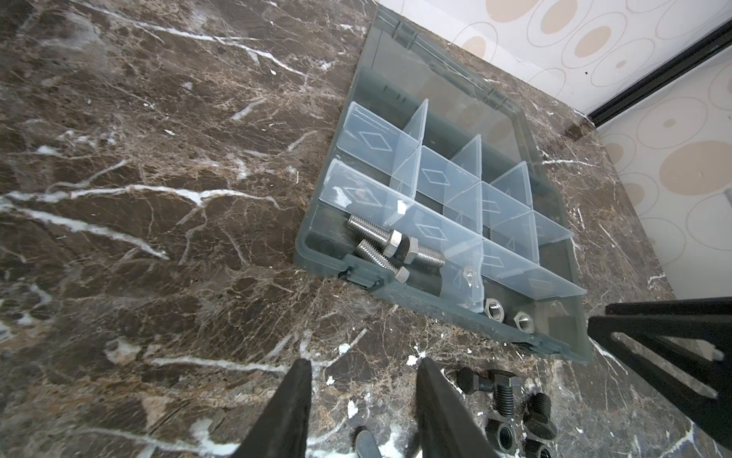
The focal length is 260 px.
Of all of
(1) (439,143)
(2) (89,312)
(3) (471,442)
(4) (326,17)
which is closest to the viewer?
(3) (471,442)

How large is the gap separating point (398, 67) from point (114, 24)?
310mm

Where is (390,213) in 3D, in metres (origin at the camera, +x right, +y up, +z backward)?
(0.024, 0.012, -0.227)

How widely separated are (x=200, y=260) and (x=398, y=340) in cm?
16.8

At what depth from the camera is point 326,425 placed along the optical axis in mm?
181

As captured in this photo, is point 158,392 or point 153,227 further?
point 153,227

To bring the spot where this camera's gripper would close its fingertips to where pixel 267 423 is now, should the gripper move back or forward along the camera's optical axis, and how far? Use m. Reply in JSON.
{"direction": "back", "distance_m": 0.029}

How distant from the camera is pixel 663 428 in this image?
1.097 feet

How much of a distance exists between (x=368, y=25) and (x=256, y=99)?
0.23m

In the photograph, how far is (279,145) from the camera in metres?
0.24

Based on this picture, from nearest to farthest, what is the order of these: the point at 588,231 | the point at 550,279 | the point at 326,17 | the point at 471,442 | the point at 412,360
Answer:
the point at 471,442 → the point at 412,360 → the point at 550,279 → the point at 326,17 → the point at 588,231

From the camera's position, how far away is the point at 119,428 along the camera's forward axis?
0.461 feet

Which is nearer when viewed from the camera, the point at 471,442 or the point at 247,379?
the point at 471,442

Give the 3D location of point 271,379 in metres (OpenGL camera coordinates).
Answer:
(-0.063, -0.097, -0.177)

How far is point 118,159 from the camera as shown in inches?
7.30

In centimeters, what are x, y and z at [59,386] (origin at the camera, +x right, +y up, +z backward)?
(-16.3, -7.9, -13.7)

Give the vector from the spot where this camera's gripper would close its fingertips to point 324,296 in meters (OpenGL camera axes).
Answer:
(-0.031, -0.002, -0.118)

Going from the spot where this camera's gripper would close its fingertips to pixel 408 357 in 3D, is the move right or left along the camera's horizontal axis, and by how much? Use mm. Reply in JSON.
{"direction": "right", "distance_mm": 40}

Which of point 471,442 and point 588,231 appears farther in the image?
point 588,231

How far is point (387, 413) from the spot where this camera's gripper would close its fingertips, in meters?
0.14

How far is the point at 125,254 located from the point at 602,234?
642mm

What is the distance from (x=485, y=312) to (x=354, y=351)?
0.459 feet

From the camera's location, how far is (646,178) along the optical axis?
0.60 meters

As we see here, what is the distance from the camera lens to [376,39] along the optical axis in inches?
14.50

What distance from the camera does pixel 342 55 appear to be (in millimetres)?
331

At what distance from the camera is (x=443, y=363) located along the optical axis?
236mm

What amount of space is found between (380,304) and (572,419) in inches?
9.87
